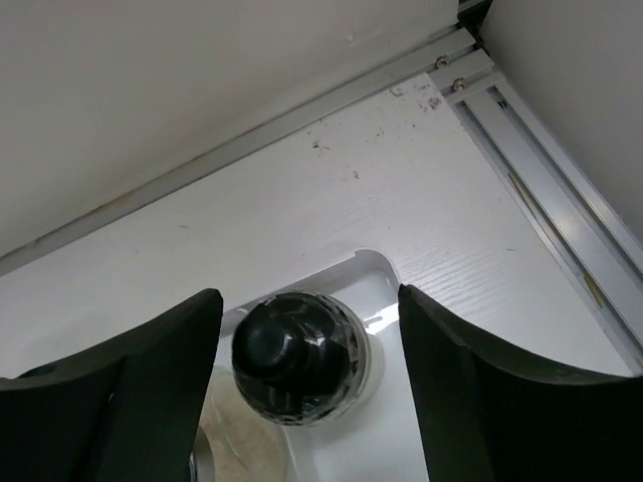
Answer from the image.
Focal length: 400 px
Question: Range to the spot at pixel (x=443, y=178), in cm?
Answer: Seen from the camera, the spot at pixel (x=443, y=178) lies at a depth of 30.2 centimeters.

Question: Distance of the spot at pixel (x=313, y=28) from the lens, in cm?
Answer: In this image, the depth of the spot at pixel (x=313, y=28) is roughly 30.5 centimeters.

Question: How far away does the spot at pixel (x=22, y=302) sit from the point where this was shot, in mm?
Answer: The spot at pixel (x=22, y=302) has a depth from the camera of 342 millimeters.

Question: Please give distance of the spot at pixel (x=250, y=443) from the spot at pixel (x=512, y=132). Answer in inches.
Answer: Taking depth into account, the spot at pixel (x=250, y=443) and the spot at pixel (x=512, y=132) are 11.9 inches apart.

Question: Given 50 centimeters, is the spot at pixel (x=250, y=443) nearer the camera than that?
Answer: Yes

